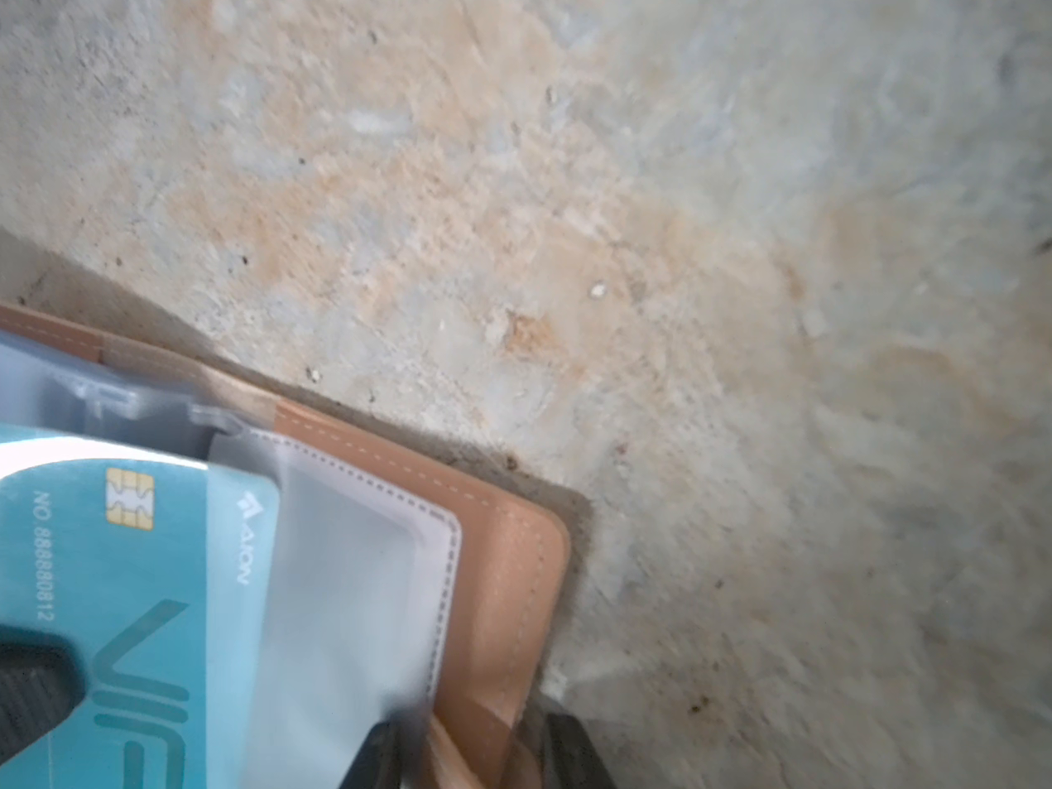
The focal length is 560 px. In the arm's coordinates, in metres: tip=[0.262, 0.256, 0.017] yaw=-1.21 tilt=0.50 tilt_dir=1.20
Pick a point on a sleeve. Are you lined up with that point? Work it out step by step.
Sleeve: at (340, 587)
Spot straight below the gripper: (479, 741)
Error right in the image ≈ -0.027 m
Error up in the image ≈ 0.022 m
Image right, in the arm's axes = (cos(yaw), sin(yaw)) = (cos(-1.21), sin(-1.21)) = (0.353, -0.936)
Image up, in the arm's axes = (-sin(yaw), cos(yaw)) = (0.936, 0.353)
Move = error right × image right + error up × image up = -0.027 × (0.353, -0.936) + 0.022 × (0.936, 0.353) = (0.011, 0.033) m
New position = tip + move = (0.262, 0.256) + (0.011, 0.033) = (0.273, 0.289) m
Length of the move = √(0.011² + 0.033²) = 0.035 m
Lined up (within 0.02 m)? 0.035 ≥ 0.02, so no
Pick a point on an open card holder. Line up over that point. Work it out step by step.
Open card holder: at (505, 570)
Spot straight below the gripper: (479, 741)
Error right in the image ≈ 0.003 m
Error up in the image ≈ 0.029 m
Image right, in the arm's axes = (cos(yaw), sin(yaw)) = (cos(-1.21), sin(-1.21)) = (0.353, -0.936)
Image up, in the arm's axes = (-sin(yaw), cos(yaw)) = (0.936, 0.353)
Move = error right × image right + error up × image up = 0.003 × (0.353, -0.936) + 0.029 × (0.936, 0.353) = (0.028, 0.007) m
New position = tip + move = (0.262, 0.256) + (0.028, 0.007) = (0.290, 0.263) m
Length of the move = √(0.028² + 0.007²) = 0.029 m
Lined up before the move (within 0.02 m)? 0.029 ≥ 0.02, so no
